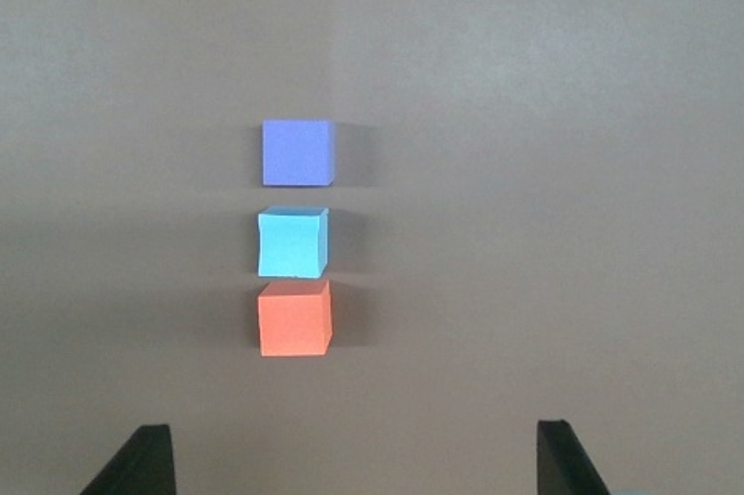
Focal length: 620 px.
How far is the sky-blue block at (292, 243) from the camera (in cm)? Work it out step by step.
True span ≈ 6.5 cm
Endpoints: (291, 276), (294, 207)
Span in the image = √((294 − 291)² + (276 − 207)²) = 69 px
Distance = focal length × true span / span in the image = 620 × 6.5 / 69 = 58.4 cm
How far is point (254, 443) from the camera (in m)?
0.676
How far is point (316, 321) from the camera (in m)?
0.593
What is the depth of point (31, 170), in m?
0.639
